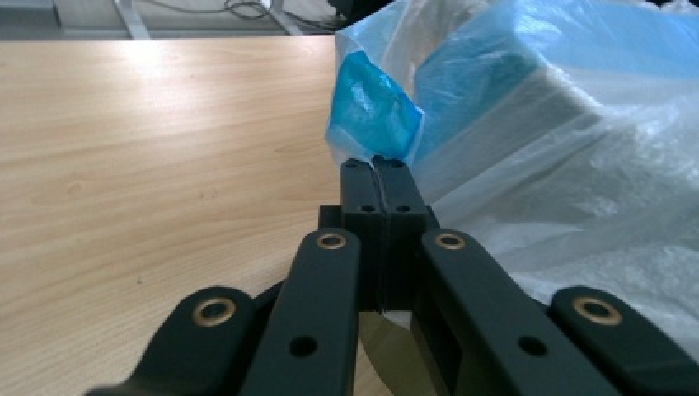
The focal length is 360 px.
farther one between the bag at pixel column 375, row 116 and the point at column 295, row 38 ... the point at column 295, row 38
the point at column 46, row 129 depth value ... 10.9 in
camera-to-point at column 445, row 284 distance ... 2.5 in
range to the point at column 292, row 246 ... 10.6 in
